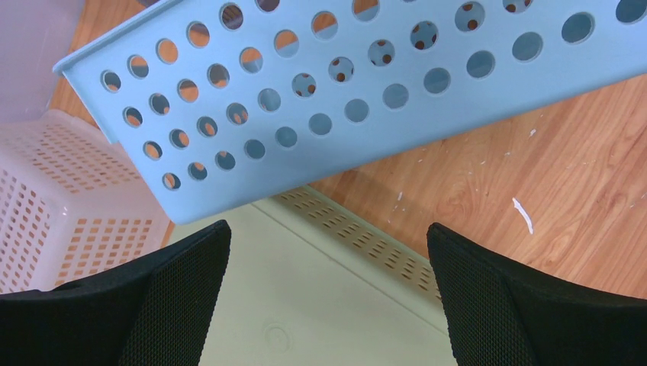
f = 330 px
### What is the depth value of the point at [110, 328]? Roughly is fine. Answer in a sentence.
The distance from the camera to the point at [110, 328] is 3 in.

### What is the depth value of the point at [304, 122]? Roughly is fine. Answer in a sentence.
The distance from the camera to the point at [304, 122] is 5 in.

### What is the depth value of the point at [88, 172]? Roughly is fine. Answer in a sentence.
The distance from the camera to the point at [88, 172] is 14 in.

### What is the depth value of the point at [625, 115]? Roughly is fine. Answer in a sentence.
The distance from the camera to the point at [625, 115] is 10 in.

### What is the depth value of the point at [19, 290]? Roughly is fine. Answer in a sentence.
The distance from the camera to the point at [19, 290] is 13 in.

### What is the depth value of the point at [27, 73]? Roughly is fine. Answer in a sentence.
The distance from the camera to the point at [27, 73] is 17 in.

